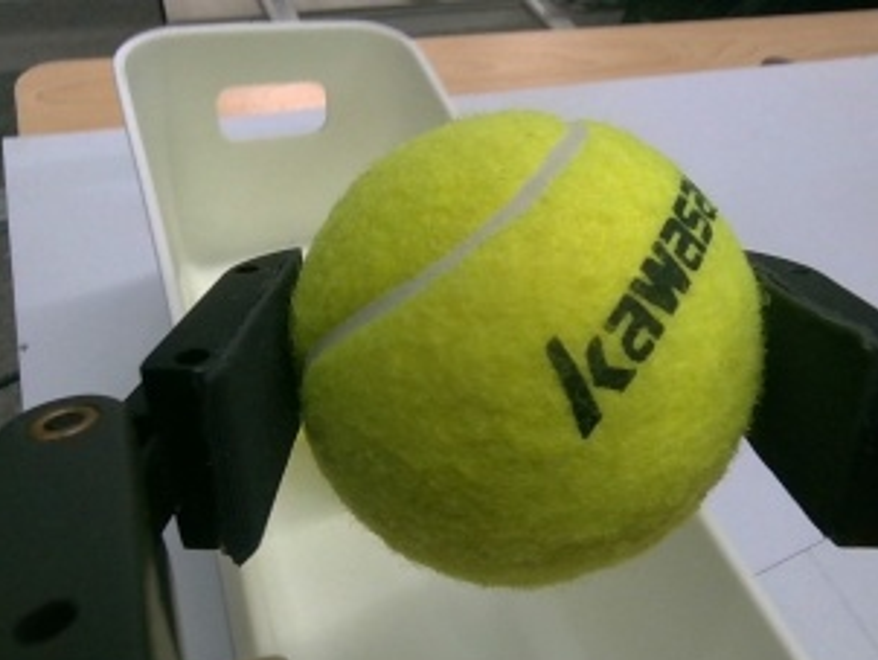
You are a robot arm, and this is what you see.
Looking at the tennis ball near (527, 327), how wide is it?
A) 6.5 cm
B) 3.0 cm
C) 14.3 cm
A
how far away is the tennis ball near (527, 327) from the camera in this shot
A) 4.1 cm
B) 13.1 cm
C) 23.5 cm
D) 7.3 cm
D
